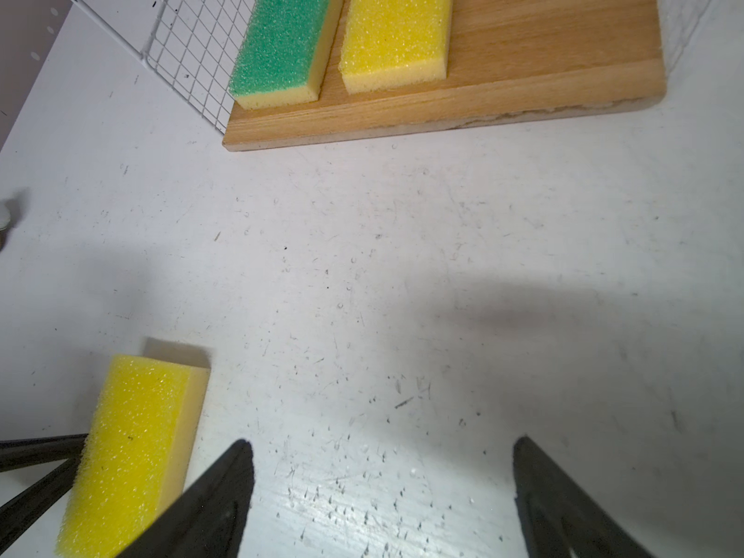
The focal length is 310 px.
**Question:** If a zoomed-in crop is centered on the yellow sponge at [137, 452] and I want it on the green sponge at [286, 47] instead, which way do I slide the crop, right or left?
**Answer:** Right

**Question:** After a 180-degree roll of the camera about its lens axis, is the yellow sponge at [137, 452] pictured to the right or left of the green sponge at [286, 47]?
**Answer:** Right

